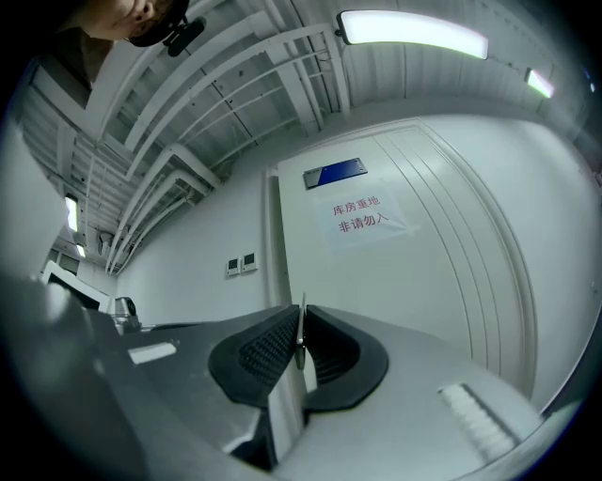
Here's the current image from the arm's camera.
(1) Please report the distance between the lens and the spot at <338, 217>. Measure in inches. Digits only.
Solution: 21
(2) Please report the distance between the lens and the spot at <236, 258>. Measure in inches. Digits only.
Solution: 26
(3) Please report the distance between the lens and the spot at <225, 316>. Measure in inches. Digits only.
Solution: 22
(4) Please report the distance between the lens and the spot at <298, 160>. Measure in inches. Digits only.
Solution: 28
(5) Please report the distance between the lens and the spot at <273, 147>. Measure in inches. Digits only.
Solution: 38
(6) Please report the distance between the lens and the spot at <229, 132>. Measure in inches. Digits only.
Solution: 36
